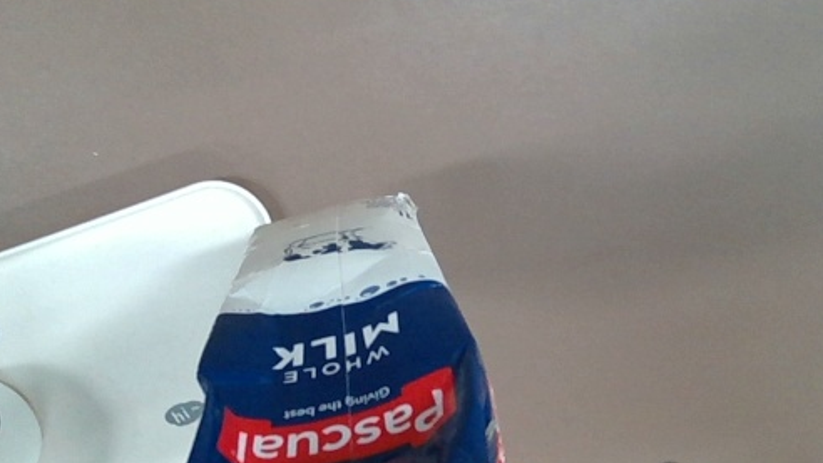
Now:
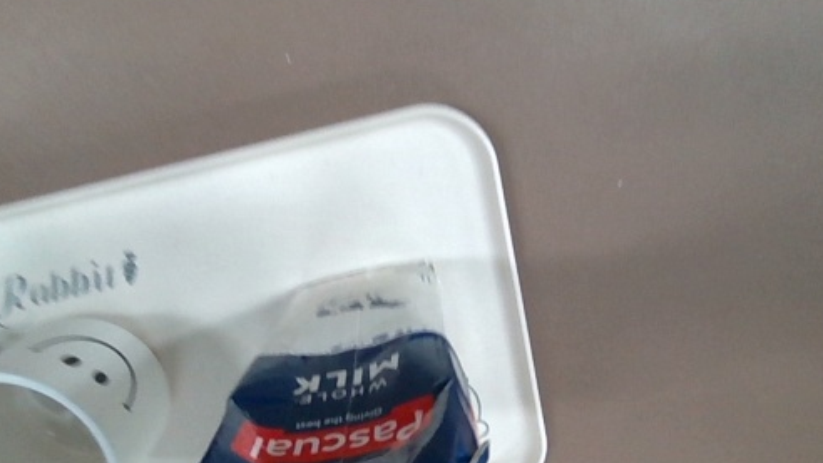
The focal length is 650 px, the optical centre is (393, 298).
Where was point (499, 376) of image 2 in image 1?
hidden
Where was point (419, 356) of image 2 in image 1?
moved
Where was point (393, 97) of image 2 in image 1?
[184, 175]
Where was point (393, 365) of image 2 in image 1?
moved
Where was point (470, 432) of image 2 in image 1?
moved
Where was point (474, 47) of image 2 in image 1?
[241, 130]
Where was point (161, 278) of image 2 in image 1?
[20, 335]
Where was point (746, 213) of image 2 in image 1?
[485, 234]
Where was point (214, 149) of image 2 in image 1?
[48, 229]
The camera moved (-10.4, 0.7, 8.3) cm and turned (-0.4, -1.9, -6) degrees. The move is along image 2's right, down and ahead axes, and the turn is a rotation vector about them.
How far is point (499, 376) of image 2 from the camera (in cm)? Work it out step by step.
Same point in image 1: hidden, so can't triangulate
Depth by eye: about 34.7 cm
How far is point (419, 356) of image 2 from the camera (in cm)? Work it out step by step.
Same point in image 1: it moved, so can't triangulate
Depth by eye: about 21.9 cm
